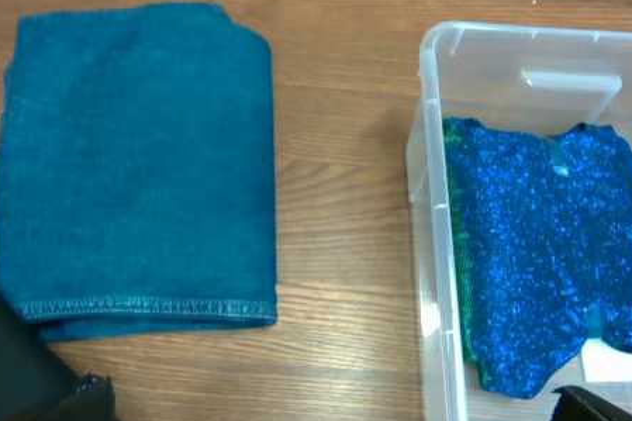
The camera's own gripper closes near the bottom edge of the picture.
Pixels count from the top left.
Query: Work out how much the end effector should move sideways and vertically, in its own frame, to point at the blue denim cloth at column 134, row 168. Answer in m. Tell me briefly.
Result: Move 0.157 m left and 0.036 m down.
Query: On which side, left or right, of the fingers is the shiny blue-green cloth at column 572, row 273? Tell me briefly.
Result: Going by the photo, right.
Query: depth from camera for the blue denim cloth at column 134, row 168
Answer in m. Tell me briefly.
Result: Estimated at 0.363 m.
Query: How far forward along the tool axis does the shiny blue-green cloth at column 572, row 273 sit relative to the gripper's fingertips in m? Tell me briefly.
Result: The shiny blue-green cloth at column 572, row 273: 0.254 m.
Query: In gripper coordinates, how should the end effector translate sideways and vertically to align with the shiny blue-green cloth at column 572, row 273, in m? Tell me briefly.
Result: Move the gripper 0.198 m right and 0.117 m down.
